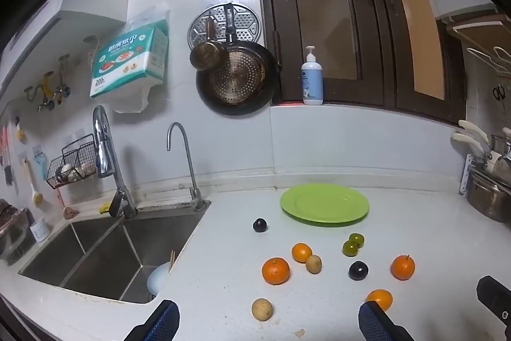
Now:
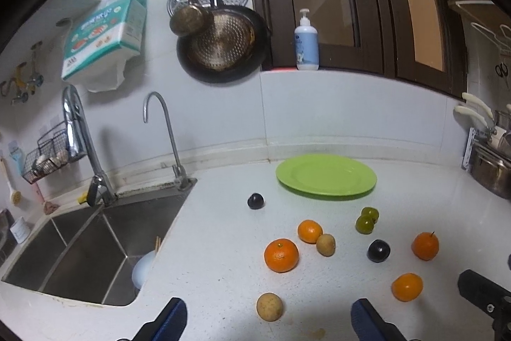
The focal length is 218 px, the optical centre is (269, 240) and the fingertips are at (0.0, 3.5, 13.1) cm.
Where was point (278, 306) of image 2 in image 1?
[268, 309]
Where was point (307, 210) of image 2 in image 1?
[303, 235]
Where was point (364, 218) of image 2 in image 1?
[350, 242]
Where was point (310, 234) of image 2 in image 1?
[302, 255]
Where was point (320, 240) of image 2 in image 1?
[309, 260]
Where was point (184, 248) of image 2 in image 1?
[197, 261]
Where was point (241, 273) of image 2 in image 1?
[242, 283]
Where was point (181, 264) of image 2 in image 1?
[194, 274]
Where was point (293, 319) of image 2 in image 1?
[280, 320]
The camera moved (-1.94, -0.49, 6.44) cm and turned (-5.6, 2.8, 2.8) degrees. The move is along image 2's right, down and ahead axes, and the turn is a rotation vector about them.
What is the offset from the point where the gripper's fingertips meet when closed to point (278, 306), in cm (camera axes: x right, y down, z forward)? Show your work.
In image 1: (268, 309)
Lens distortion: small
Corrected for the turn = (268, 309) rotated by (5.6, -2.8, -2.8) degrees = (260, 286)
Parallax in y = 286 - 306 = -20 px
Pixels from centre = 286 - 240 = 46 px
Depth = (focal length × move down - pixels from centre × move ahead) / parallax = (218 × (-0.49) - 46 × 6.44) / (-20) = (-106.82 - 296.24) / (-20) = -403.06 / (-20) = 20.2 cm
Right of the camera ≈ 0.9 cm
Down from the camera ≈ 6.3 cm
From the fingertips = (right, down, depth) - fingertips = (0.9, 6.3, 20.2) - (0.0, 3.5, 13.1) = (0.9, 2.8, 7.1) cm
Between the fingers? no
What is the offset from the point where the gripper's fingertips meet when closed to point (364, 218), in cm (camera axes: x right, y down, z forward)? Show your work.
In image 1: (350, 242)
Lens distortion: too large to triangulate
Estimated depth ≈ 29.8 cm
Right of the camera ≈ 14.1 cm
Down from the camera ≈ -3.2 cm
From the fingertips = (right, down, depth) - fingertips = (14.1, -3.2, 29.8) - (0.0, 3.5, 13.1) = (14.1, -6.7, 16.7) cm
Between the fingers? no
